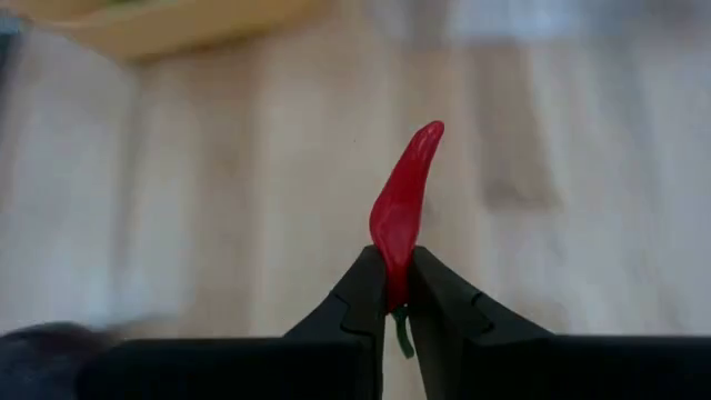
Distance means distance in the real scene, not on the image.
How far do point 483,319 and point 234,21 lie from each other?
241mm

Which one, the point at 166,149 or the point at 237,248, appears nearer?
the point at 237,248

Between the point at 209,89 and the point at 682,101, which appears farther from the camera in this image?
the point at 209,89

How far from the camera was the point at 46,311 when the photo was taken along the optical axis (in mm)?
237

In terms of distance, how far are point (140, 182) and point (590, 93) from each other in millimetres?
281

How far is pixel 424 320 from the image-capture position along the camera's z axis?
0.086 meters

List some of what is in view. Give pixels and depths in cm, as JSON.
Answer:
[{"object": "red chilli", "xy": [406, 206], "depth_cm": 10.6}]

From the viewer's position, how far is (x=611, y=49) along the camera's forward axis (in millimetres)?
195

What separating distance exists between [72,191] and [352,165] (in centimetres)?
20.6

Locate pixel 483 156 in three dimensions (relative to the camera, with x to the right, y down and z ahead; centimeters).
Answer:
(6.8, -2.5, 19.7)

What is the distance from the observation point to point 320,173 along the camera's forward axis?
0.216 metres

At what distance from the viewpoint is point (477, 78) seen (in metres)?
0.208

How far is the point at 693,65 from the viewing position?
0.604ft

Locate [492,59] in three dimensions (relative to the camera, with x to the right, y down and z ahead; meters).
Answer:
(0.077, -0.083, 0.209)

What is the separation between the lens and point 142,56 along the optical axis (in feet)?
0.837

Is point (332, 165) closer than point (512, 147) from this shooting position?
No

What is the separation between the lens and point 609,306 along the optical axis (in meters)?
0.168

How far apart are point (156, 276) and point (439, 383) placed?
208 mm
